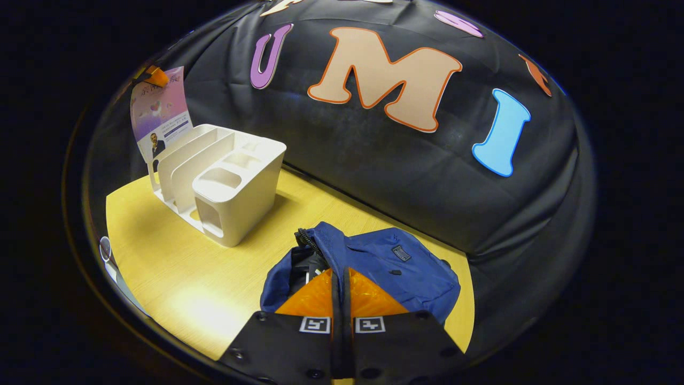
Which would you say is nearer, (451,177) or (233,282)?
(233,282)

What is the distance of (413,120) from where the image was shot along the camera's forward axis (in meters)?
0.361

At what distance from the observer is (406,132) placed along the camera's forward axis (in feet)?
1.271

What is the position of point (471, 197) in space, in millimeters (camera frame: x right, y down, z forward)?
(382, 1, 407)

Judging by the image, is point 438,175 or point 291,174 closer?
point 438,175

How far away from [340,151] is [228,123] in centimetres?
50.2

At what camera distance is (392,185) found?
490mm

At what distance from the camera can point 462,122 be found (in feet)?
1.027

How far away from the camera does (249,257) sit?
296 mm

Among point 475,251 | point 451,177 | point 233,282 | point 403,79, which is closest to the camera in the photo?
point 233,282

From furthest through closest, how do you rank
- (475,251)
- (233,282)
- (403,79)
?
1. (475,251)
2. (403,79)
3. (233,282)

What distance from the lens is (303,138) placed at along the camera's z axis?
50.7 centimetres

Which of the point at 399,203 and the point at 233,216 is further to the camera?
the point at 399,203

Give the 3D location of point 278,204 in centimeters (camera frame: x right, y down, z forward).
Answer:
(-18.3, 2.5, 46.0)

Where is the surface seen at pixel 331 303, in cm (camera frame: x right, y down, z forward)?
(-0.7, 7.5, 8.7)

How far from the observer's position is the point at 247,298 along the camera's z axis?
22.0cm

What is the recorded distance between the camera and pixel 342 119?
0.428 m

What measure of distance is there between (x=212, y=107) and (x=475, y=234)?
1222 mm

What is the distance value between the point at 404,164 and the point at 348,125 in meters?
0.197

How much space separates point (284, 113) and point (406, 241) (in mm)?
564

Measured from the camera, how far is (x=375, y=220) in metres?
0.535

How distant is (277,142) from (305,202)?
0.215 metres

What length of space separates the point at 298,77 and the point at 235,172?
36.5 cm
